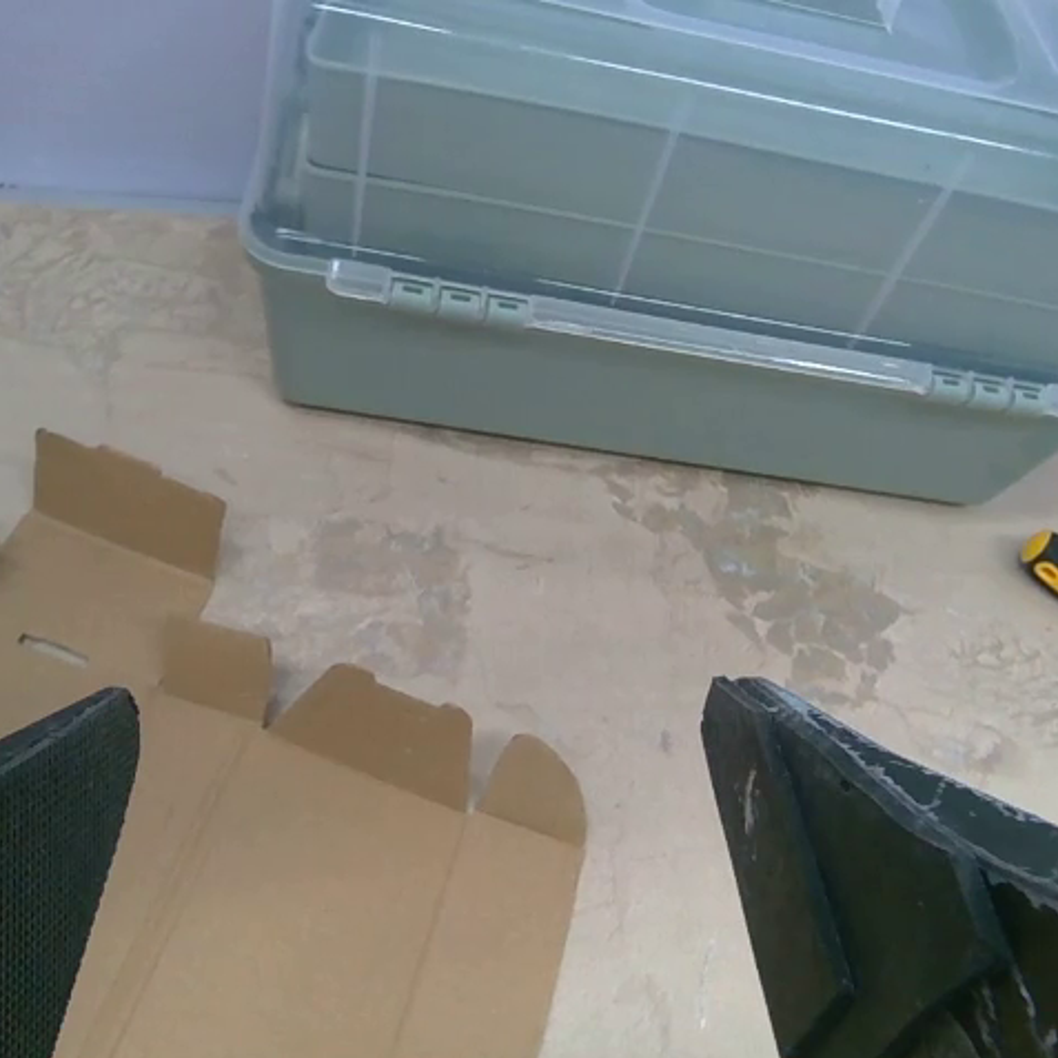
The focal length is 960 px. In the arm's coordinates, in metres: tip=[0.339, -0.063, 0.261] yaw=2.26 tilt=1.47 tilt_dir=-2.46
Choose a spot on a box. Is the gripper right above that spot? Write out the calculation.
Box: at (331, 926)
Going straight down, the gripper lands at: (348, 1000)
Gap right in the picture ≈ -0.008 m
Gap up in the picture ≈ 0.025 m
Picture right, in the arm's axes = (cos(yaw), sin(yaw)) = (cos(2.26), sin(2.26)) = (-0.636, 0.772)
Picture up, in the arm's axes = (-sin(yaw), cos(yaw)) = (-0.772, -0.636)
Move = gap right * picture right + gap up * picture up = -0.008 * (-0.636, 0.772) + 0.025 * (-0.772, -0.636) = (-0.014, -0.022) m
Goal = tip + move = (0.339, -0.063) + (-0.014, -0.022) = (0.325, -0.085) m
Length of the move = sqrt((-0.014)^2 + (-0.022)^2) = 0.026 m
Lined up (within 0.02 m)? 0.026 >= 0.02, so no
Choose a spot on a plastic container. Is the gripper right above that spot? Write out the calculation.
Plastic container: at (952, 187)
Going straight down, the gripper lands at: (348, 1000)
Gap right in the picture ≈ 0.195 m
Gap up in the picture ≈ 0.252 m
Picture right, in the arm's axes = (cos(yaw), sin(yaw)) = (cos(2.26), sin(2.26)) = (-0.636, 0.772)
Picture up, in the arm's axes = (-sin(yaw), cos(yaw)) = (-0.772, -0.636)
Move = gap right * picture right + gap up * picture up = 0.195 * (-0.636, 0.772) + 0.252 * (-0.772, -0.636) = (-0.319, -0.010) m
Goal = tip + move = (0.339, -0.063) + (-0.319, -0.010) = (0.020, -0.073) m
Length of the move = sqrt((-0.319)^2 + (-0.010)^2) = 0.319 m
Lined up (within 0.02 m)? 0.319 >= 0.02, so no
